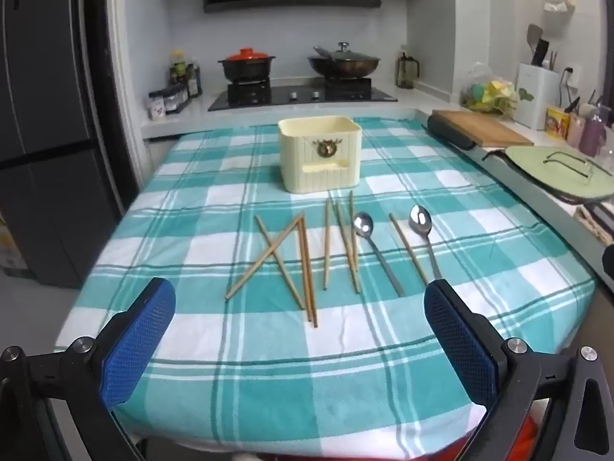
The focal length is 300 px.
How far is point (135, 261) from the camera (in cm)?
43.1
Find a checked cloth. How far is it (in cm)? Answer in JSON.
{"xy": [240, 374], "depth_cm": 27.0}
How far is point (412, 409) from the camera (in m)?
0.223
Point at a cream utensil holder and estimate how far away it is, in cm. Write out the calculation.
Position in the image: (320, 152)
Edge pixels: (280, 157), (360, 152)
Apparent span = √((360 − 280)² + (157 − 152)²) = 80 px
Actual span ≈ 16.2 cm
Distance = focal length × actual span / apparent span = 300 × 16.2 / 80 = 60.8 cm
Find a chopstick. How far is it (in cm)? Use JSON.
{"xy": [280, 239], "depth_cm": 47.5}
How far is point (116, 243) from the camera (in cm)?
47.3
